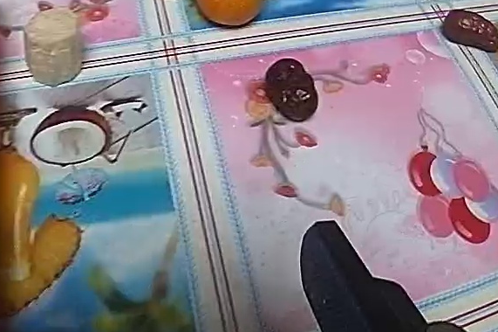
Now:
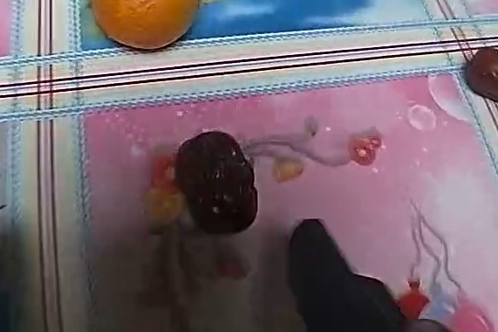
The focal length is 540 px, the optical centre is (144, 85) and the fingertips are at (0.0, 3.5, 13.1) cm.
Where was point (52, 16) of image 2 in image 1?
[166, 12]
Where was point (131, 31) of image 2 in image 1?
[225, 12]
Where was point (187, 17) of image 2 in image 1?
[257, 5]
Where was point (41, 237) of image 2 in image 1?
[184, 134]
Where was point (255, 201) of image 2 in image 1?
[316, 97]
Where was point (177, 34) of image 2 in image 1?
[252, 16]
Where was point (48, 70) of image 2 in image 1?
[171, 42]
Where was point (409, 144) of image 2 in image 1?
[409, 71]
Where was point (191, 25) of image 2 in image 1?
[259, 12]
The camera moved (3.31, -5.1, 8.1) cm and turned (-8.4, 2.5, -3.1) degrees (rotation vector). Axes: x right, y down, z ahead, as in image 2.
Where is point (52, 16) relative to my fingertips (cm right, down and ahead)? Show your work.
Same point in image 1: (166, 12)
Lens distortion: small
Corrected for the turn = (166, 12) rotated by (8.4, -2.5, 3.1) degrees = (149, -70)
Shift in x = 149 - 52 = 97 px
Pixels from centre = 149 - 144 = 5 px
Depth = (focal length * move right - pixels from centre * move ahead) / shift = (540 * 3.31 - 5 * 8.1) / 97 = (1787.4 - 40.5) / 97 = 1746.9 / 97 = 18.0 cm
Right of the camera = (x - centre x) * depth / focal length = (52 - 144) * 18.0 / 540 = -3.1 cm
Down from the camera = (y - centre y) * depth / focal length = (16 - 85) * 18.0 / 540 = -2.3 cm
From the fingertips = (right, down, depth) - fingertips = (-3.1, -2.3, 18.0) - (0.0, 3.5, 13.1) = (-3.1, -5.8, 4.9) cm
Between the fingers? no
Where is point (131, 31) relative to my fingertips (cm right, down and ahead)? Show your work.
Same point in image 1: (225, 12)
Lens distortion: small
Corrected for the turn = (225, 12) rotated by (8.4, -2.5, 3.1) degrees = (209, -66)
Shift in y = -66 - 31 = -97 px
Pixels from centre = -66 - 85 = -151 px
Depth = (focal length * move down - pixels from centre * move ahead) / shift = (540 * (-5.1) - (-151) * 8.1) / (-97) = (-2754 - (-1223.1)) / (-97) = -1530.9 / (-97) = 15.8 cm
Right of the camera = (x - centre x) * depth / focal length = (131 - 144) * 15.8 / 540 = -0.4 cm
Down from the camera = (y - centre y) * depth / focal length = (31 - 85) * 15.8 / 540 = -1.6 cm
From the fingertips = (right, down, depth) - fingertips = (-0.4, -1.6, 15.8) - (0.0, 3.5, 13.1) = (-0.4, -5.1, 2.7) cm
Between the fingers? no
